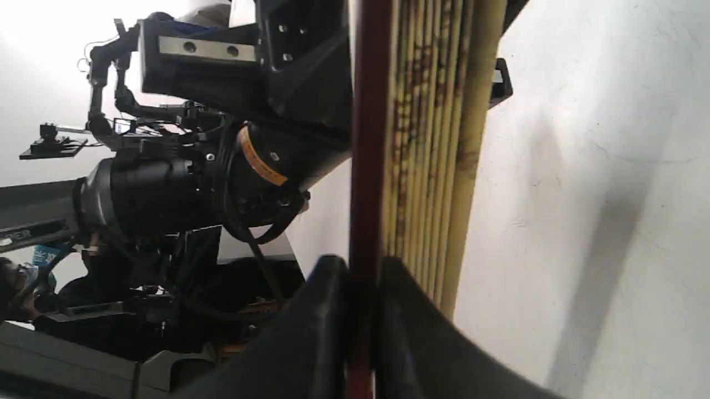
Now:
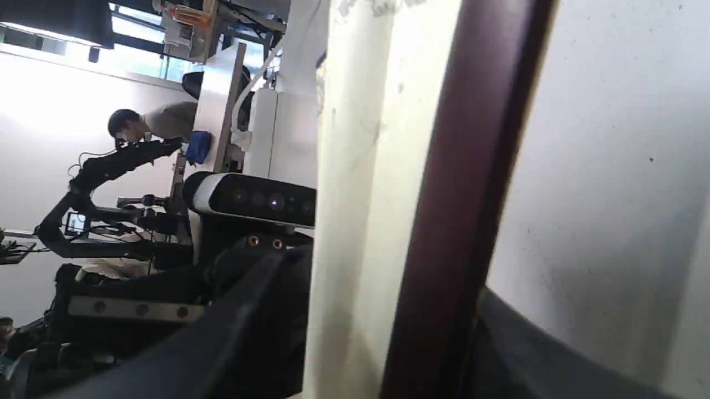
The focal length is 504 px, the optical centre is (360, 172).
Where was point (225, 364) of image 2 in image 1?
on the gripper
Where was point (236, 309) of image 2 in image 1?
on the gripper
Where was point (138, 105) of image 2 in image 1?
[171, 8]
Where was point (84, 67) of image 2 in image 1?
out of view
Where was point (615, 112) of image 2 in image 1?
out of view
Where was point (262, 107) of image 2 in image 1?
out of view
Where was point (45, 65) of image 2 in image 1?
out of view
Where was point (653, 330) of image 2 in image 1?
out of view
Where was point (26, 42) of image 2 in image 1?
out of view
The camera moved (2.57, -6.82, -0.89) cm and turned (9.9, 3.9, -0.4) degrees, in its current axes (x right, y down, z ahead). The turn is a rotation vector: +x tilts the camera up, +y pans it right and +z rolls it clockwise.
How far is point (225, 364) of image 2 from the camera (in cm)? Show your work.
In image 1: it moves with the camera, so can't triangulate
Depth: about 7.0 cm
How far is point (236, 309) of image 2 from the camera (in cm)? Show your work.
In image 1: it moves with the camera, so can't triangulate
Depth: about 8.8 cm
